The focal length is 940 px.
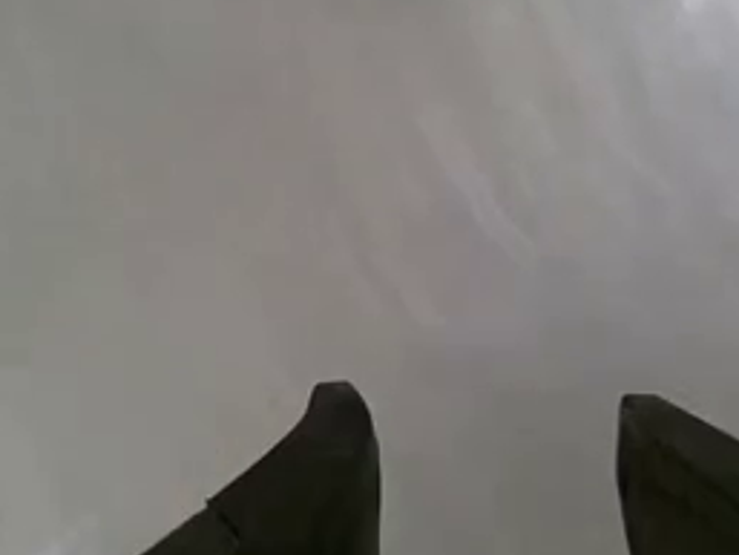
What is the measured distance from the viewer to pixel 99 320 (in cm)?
19.5

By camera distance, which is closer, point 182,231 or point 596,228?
point 596,228

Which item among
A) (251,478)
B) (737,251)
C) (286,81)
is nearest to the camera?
(251,478)

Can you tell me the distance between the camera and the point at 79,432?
0.196 m

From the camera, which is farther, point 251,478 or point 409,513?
point 409,513

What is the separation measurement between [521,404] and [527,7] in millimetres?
72

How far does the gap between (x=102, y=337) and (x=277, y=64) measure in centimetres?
6.7

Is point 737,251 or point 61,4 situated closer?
point 737,251

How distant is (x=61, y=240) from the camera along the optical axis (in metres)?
0.199

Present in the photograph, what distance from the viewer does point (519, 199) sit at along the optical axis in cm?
16.6

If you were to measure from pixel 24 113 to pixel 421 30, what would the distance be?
0.297ft

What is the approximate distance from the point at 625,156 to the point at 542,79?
0.068 feet

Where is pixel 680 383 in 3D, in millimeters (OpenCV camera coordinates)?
(53, 18, 156)

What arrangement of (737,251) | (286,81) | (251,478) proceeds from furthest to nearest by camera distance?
1. (286,81)
2. (737,251)
3. (251,478)

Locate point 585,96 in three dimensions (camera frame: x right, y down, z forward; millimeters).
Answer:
(39, -32, 162)

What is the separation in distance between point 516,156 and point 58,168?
3.89 inches

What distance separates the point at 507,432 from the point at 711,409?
0.036 meters

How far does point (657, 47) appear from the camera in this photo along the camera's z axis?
6.22 inches

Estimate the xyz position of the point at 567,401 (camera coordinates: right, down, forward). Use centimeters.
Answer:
(3.5, 2.2, 16.2)

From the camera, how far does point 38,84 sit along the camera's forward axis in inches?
7.94

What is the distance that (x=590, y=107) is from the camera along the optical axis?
0.162 meters

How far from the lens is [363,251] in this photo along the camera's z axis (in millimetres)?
176

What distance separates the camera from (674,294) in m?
0.156
